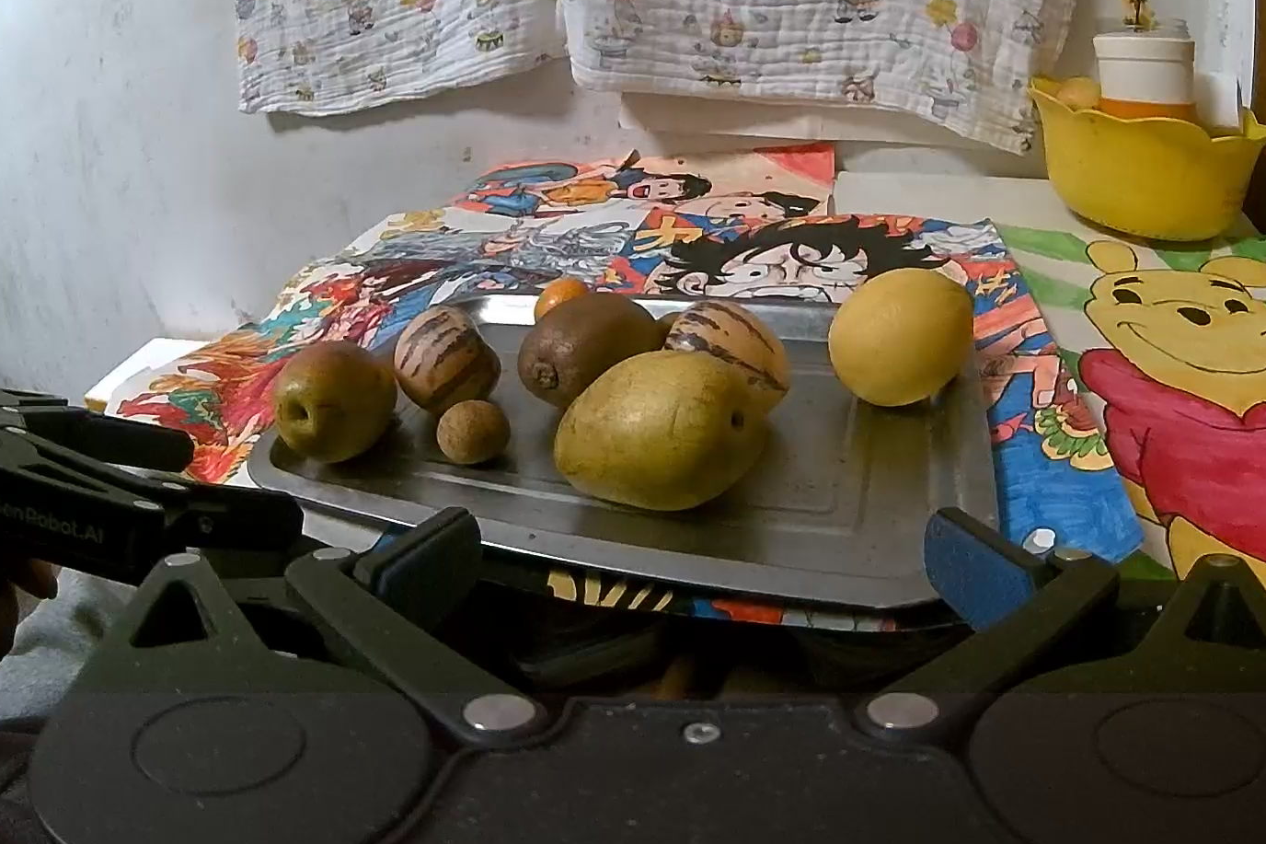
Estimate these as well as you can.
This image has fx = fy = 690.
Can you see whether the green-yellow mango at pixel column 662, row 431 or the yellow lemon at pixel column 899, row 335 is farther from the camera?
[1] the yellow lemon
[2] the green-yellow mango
1

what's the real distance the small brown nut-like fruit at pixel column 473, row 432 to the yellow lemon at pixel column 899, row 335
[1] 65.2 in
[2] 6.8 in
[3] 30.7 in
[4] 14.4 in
2

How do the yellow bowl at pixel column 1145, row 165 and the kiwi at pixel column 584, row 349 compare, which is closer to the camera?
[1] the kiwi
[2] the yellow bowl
1

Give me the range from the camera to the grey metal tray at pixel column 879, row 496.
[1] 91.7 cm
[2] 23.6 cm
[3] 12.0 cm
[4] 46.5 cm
2

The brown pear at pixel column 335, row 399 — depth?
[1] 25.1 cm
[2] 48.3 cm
1

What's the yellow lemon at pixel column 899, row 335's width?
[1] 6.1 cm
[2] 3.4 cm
1

